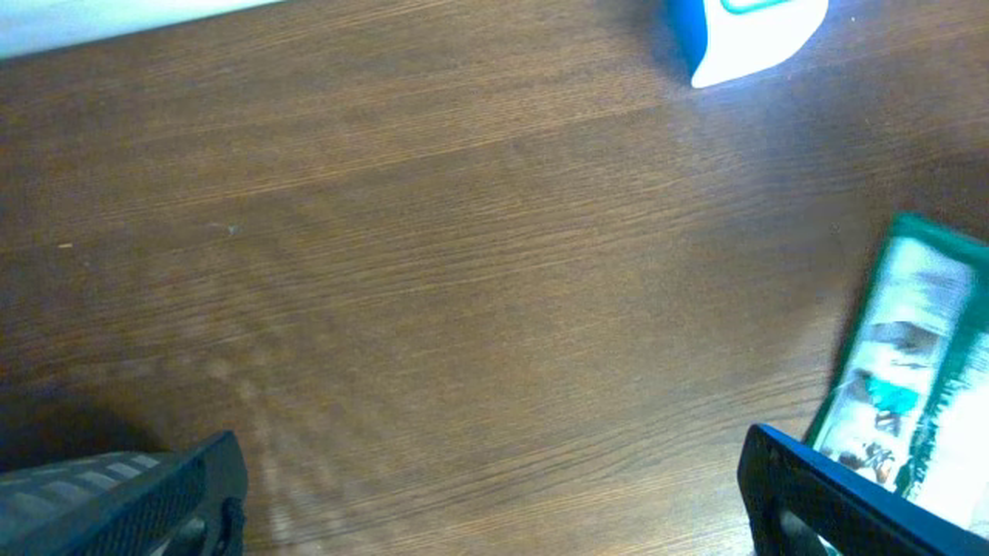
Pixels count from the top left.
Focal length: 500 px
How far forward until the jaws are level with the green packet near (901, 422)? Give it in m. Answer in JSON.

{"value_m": 0.227}

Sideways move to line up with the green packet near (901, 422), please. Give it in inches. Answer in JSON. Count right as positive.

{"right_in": 12.4}

